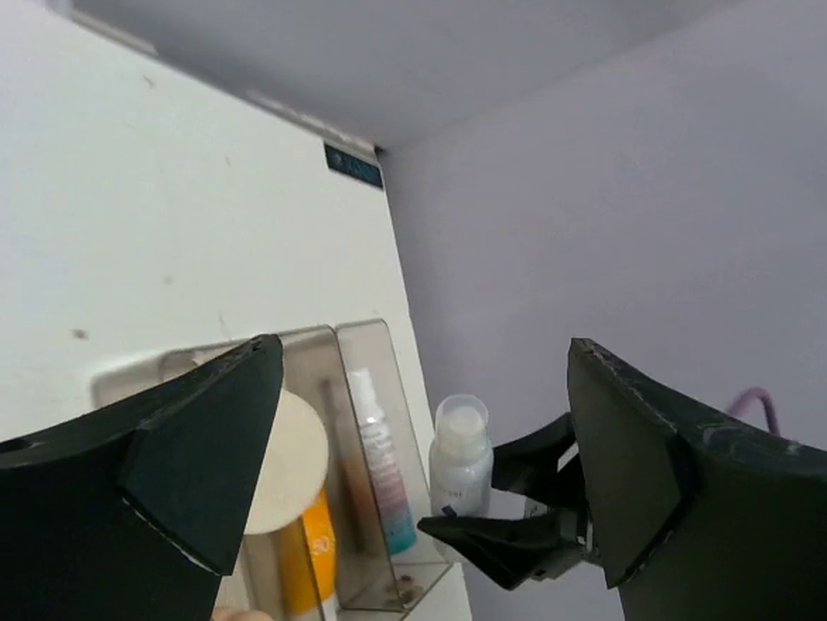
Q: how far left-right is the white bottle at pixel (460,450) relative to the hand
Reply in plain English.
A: Laterally, the white bottle at pixel (460,450) lies away from the gripper tips by 17 millimeters right.
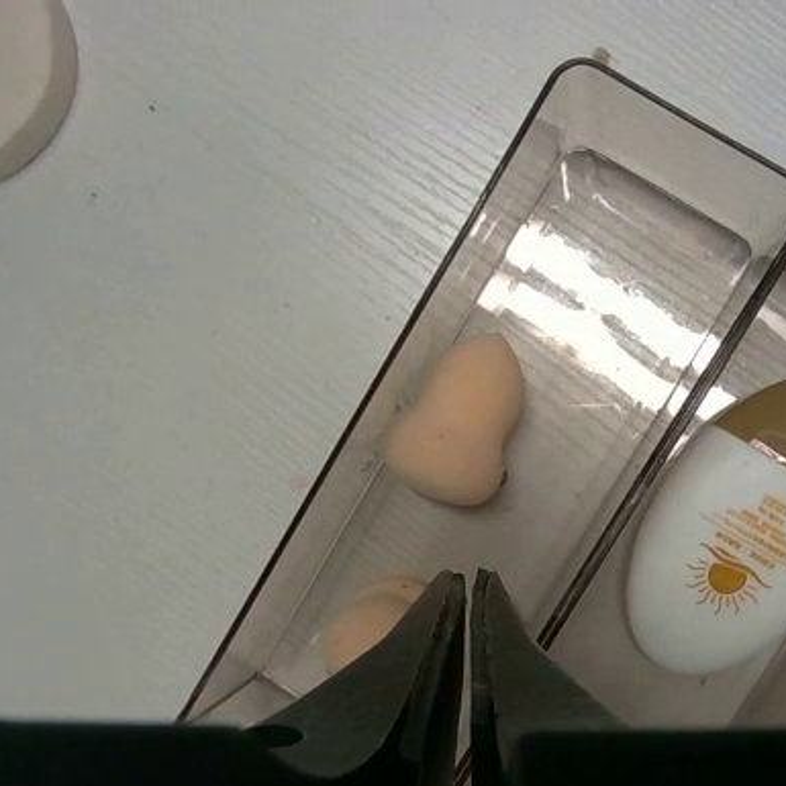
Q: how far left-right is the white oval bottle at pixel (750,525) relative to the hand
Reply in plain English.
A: Laterally, the white oval bottle at pixel (750,525) lies away from the gripper tips by 83 millimeters right.
